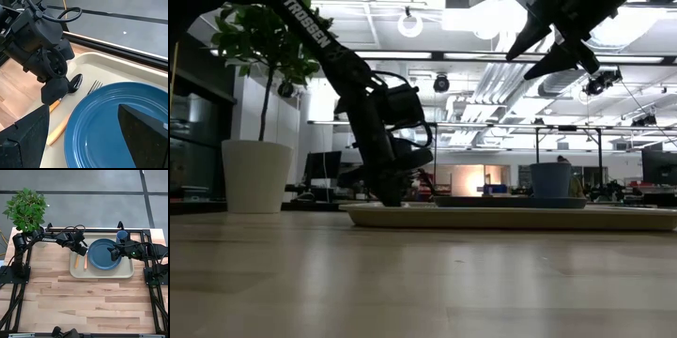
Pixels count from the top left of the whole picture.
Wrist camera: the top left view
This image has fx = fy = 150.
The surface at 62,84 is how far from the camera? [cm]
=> 33.2 cm
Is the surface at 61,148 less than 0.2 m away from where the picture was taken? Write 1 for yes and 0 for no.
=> 0
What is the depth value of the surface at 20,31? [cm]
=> 25.5 cm
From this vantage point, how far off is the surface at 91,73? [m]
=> 0.446 m
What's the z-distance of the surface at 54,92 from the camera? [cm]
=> 32.8 cm
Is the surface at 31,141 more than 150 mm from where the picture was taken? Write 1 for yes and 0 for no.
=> 0
